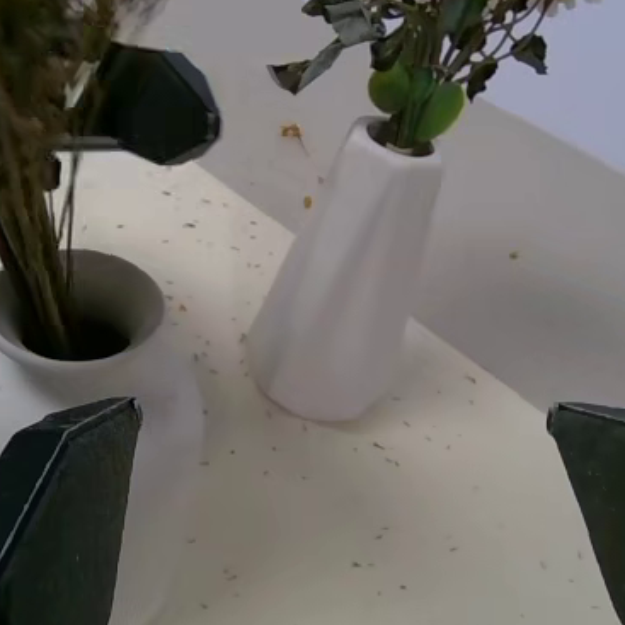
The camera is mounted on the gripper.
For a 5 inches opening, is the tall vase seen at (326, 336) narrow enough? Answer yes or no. yes
